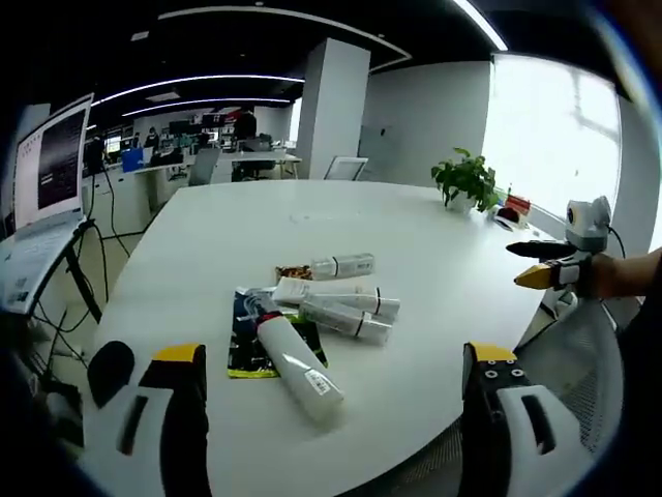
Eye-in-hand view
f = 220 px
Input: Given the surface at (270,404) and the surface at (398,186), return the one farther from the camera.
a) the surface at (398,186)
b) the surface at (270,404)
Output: a)
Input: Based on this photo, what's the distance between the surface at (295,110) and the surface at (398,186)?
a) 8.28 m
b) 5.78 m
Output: b)
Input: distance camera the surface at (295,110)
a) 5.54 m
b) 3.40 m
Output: a)
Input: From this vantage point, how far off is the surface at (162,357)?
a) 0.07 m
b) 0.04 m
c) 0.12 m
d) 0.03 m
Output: a)
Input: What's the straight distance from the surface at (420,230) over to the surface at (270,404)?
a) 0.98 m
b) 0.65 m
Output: b)
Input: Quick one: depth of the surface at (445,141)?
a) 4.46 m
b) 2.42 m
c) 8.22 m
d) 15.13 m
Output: b)
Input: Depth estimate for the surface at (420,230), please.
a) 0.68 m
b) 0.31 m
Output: a)
